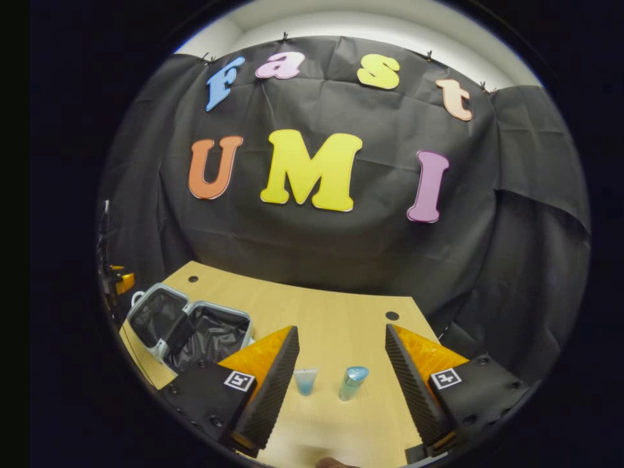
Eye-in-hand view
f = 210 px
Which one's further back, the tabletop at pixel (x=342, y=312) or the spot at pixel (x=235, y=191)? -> The more distant is the spot at pixel (x=235, y=191).
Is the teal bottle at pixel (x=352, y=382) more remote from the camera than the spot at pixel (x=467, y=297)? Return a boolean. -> false
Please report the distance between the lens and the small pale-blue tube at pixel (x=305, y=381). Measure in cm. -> 31.6cm from the camera.
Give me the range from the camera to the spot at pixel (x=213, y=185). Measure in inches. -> Somewhere near 33.3in.
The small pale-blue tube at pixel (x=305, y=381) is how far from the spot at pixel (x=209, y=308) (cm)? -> Estimated: 41.2cm.
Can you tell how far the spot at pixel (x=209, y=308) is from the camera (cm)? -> Maybe 58.1cm.
